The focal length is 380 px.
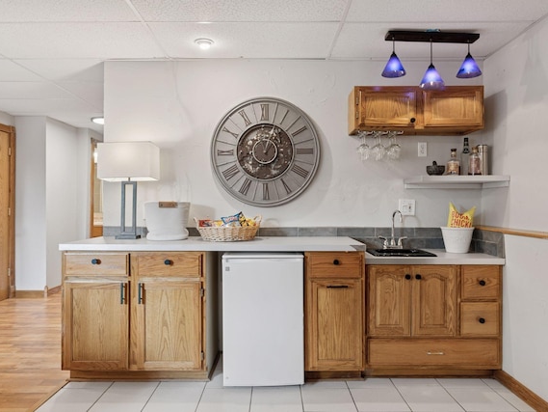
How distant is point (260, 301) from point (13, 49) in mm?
2487

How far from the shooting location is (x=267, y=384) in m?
2.35

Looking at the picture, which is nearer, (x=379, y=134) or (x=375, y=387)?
(x=375, y=387)

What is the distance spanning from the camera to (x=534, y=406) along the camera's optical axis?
2.16m

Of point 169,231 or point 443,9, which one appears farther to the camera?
point 169,231

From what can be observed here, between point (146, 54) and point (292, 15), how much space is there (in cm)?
119

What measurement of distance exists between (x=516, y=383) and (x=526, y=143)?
149cm

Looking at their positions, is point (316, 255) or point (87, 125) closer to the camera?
point (316, 255)

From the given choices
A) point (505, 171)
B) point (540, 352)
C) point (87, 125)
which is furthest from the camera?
point (87, 125)

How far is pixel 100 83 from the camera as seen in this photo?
3.41 m

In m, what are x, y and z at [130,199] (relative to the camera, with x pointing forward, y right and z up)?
(2.98, -1.13, 0.05)

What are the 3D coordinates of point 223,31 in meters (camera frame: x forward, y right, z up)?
(2.44, -0.32, 1.12)

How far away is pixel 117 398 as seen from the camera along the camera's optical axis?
7.41ft

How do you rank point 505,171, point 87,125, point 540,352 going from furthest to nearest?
1. point 87,125
2. point 505,171
3. point 540,352

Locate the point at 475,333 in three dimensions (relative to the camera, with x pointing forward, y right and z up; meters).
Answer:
(2.46, 1.30, -0.82)

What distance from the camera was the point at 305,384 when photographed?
2.43 metres

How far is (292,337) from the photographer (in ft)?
7.72

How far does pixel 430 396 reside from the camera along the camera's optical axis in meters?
2.30

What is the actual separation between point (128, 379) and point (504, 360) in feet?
7.99

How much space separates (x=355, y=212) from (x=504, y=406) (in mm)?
1502

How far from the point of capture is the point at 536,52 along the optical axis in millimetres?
2329

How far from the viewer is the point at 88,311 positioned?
2.40 m

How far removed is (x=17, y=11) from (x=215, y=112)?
134 centimetres
